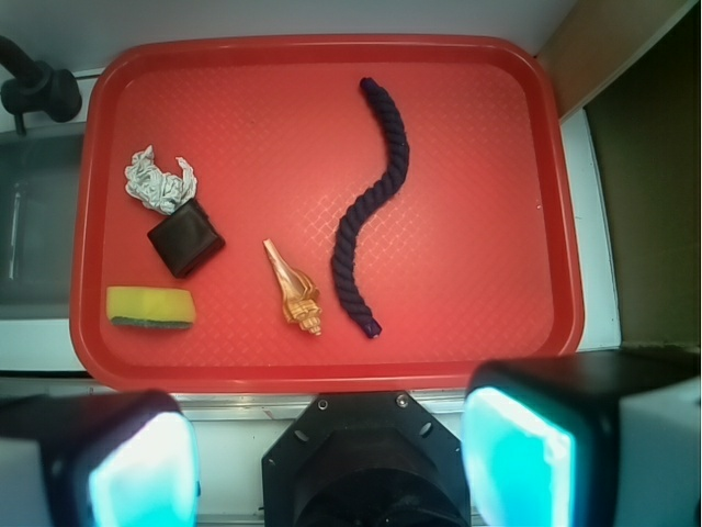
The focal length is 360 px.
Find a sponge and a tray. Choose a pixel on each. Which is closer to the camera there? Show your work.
Sponge: at (161, 307), depth ≈ 25.7 cm
Tray: at (468, 273), depth ≈ 29.3 cm
Compare the depths: 25.7 < 29.3
Closer to the camera: sponge
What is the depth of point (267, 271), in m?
0.292
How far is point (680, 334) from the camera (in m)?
0.240
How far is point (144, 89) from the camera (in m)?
0.315
